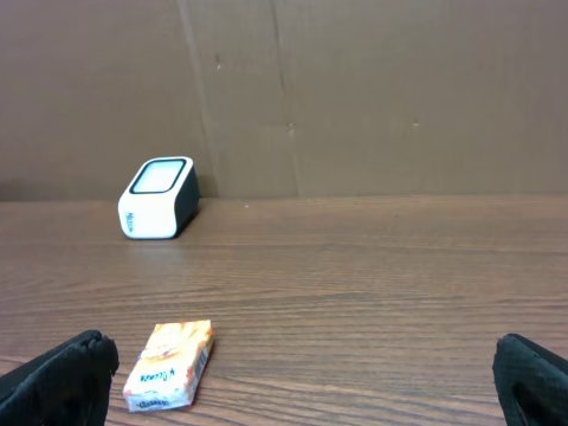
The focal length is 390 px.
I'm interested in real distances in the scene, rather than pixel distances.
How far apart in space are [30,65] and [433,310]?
2.497ft

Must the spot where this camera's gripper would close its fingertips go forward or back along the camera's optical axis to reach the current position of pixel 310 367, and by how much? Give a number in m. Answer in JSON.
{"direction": "forward", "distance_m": 0.229}

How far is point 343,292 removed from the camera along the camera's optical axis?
40.6 centimetres

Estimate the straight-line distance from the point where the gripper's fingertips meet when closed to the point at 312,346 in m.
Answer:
0.26

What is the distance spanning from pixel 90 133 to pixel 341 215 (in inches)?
19.17

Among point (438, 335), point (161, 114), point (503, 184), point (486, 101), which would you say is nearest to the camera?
point (438, 335)

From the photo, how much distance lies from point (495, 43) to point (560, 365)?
0.54 meters

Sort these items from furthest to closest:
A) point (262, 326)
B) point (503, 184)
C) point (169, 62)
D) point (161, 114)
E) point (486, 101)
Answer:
1. point (161, 114)
2. point (169, 62)
3. point (503, 184)
4. point (486, 101)
5. point (262, 326)

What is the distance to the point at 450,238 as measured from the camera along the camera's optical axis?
473 mm

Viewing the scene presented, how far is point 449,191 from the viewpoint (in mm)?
589

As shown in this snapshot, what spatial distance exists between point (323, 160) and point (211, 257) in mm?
241

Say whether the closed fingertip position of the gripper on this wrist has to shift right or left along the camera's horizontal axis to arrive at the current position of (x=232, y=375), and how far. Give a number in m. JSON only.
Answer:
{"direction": "left", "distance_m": 0.050}

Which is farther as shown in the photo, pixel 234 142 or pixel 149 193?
pixel 234 142

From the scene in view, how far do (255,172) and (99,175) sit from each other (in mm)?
317

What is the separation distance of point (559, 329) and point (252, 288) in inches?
11.86

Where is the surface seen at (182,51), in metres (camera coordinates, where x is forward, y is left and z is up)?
(0.605, 0.156, 0.251)

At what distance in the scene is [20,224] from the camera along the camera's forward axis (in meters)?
0.71

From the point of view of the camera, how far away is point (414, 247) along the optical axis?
1.524ft

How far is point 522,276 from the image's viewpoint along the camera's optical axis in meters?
0.39

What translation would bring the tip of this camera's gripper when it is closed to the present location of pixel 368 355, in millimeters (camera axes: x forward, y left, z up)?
(230, -66, -88)

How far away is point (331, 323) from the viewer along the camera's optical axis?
1.205 ft

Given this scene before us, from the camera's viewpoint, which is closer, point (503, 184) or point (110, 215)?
point (503, 184)

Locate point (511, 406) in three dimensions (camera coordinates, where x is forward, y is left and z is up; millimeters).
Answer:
(84, -52, -44)

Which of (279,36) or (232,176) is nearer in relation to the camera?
(279,36)

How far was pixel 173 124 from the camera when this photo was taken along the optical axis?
66.6cm

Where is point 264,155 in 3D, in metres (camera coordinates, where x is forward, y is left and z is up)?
(0.645, 0.031, 0.096)

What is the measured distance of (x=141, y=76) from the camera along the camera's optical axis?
0.64 meters
